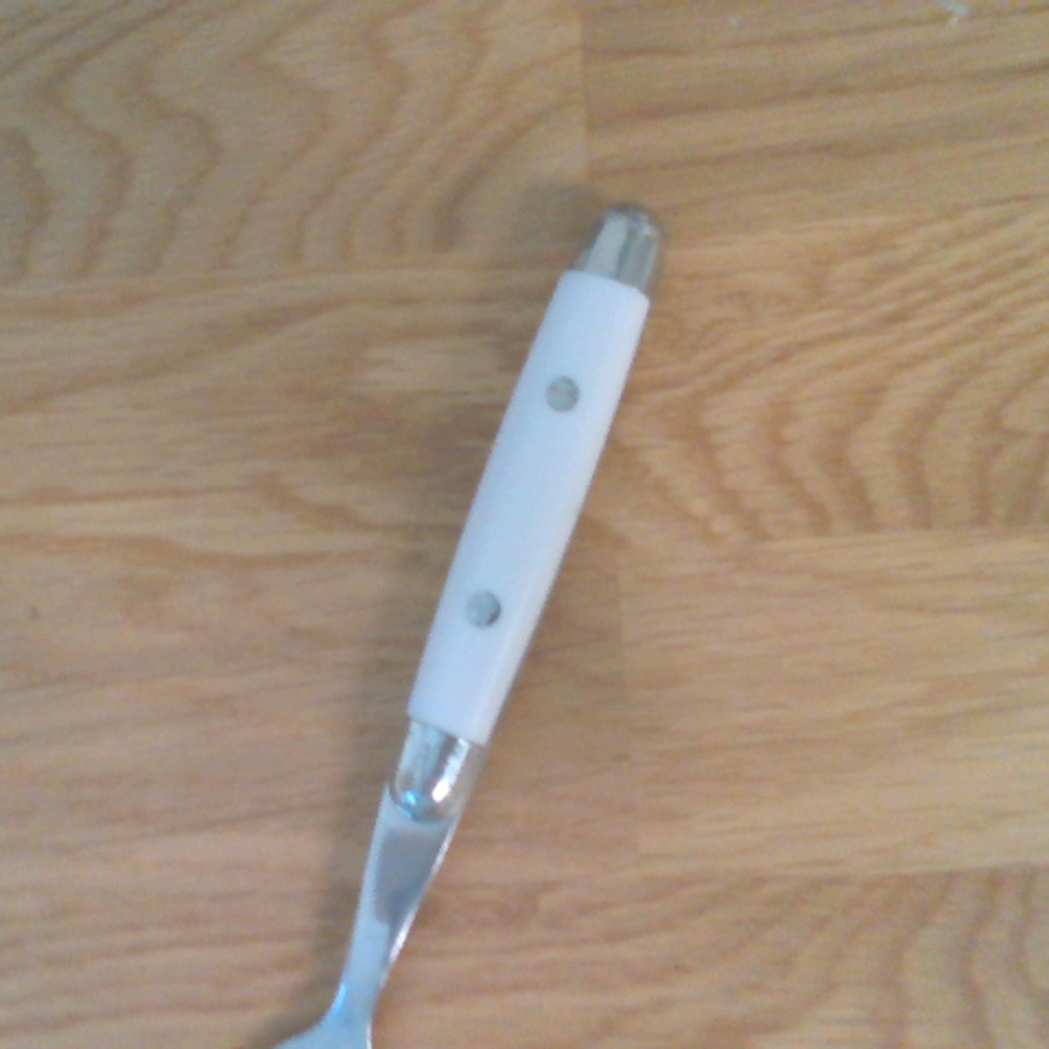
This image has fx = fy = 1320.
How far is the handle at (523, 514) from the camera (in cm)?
20.7
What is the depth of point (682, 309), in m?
0.221
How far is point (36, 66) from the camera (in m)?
0.243
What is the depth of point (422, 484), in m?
0.223
